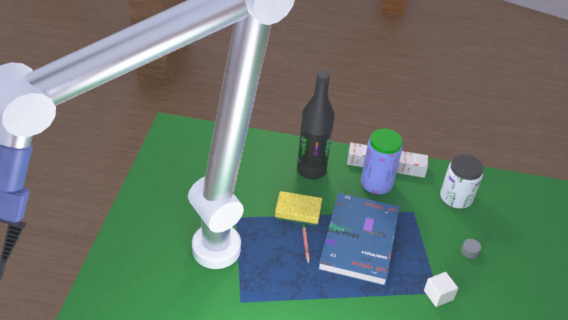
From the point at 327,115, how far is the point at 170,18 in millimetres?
575

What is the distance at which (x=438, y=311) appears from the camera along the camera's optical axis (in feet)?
4.642

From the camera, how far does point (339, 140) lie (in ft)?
9.778

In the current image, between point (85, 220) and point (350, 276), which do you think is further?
point (85, 220)

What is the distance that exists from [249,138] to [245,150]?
0.155 ft

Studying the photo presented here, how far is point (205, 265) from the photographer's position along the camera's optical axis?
1451 millimetres

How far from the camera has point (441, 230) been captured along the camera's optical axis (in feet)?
5.164

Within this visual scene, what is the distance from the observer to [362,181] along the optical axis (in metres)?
1.650

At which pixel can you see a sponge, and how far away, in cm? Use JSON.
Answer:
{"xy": [298, 208], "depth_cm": 156.0}

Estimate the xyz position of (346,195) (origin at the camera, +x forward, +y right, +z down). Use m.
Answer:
(1.603, 0.150, 0.086)

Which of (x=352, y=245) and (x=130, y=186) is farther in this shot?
(x=130, y=186)

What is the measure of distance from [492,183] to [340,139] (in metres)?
1.328

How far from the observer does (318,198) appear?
1587mm

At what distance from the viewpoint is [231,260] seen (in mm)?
1454

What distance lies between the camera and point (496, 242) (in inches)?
61.32

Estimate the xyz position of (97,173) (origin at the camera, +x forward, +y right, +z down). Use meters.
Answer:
(2.751, -0.768, 0.056)

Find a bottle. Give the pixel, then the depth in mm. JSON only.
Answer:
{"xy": [316, 131], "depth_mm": 1554}

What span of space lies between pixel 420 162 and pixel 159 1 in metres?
1.615

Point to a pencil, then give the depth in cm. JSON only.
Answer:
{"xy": [305, 242], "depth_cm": 151.5}

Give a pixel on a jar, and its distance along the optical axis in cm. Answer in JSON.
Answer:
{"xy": [381, 161], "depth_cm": 156.1}

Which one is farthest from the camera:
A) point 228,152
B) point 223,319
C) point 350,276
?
point 350,276
